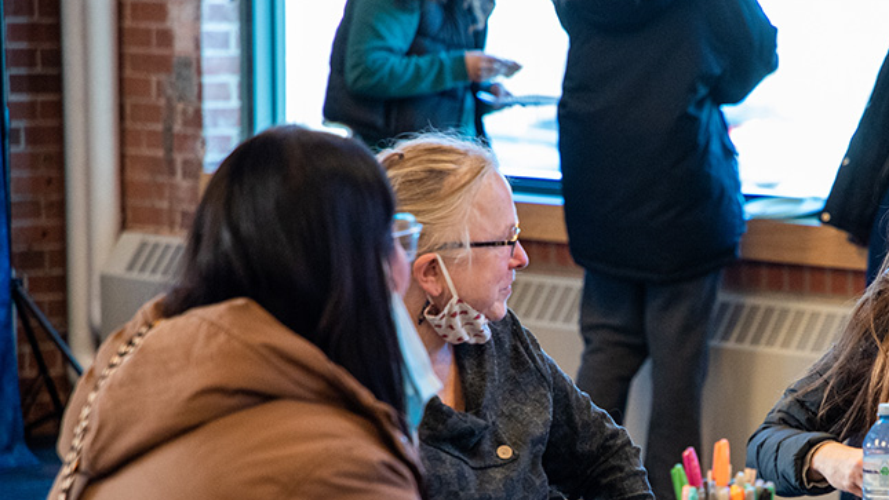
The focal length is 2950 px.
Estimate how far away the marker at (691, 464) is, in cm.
342.9
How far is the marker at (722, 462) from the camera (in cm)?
335.5
